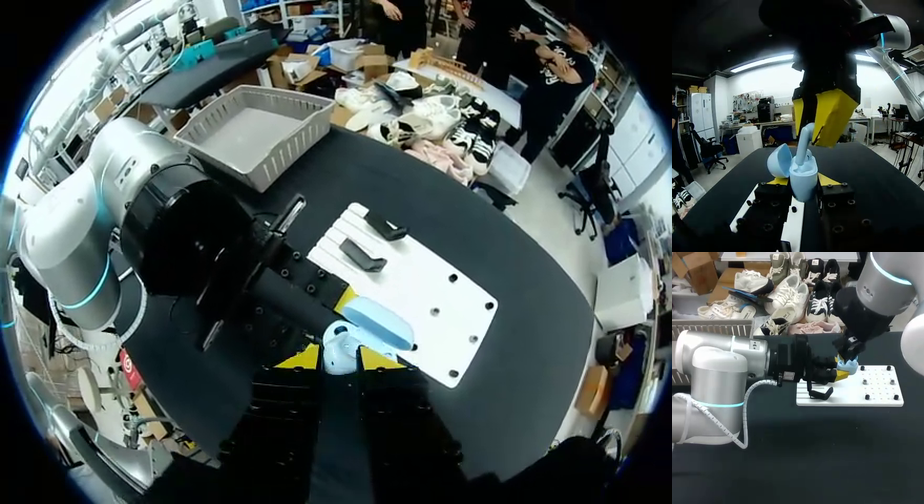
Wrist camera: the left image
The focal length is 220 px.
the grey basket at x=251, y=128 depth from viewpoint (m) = 0.459
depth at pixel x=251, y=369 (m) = 0.284
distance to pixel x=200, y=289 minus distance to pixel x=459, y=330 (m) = -0.165
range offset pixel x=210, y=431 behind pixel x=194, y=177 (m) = 0.161
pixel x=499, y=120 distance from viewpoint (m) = 0.730
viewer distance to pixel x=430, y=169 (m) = 0.393
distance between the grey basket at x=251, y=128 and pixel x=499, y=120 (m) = 1.137
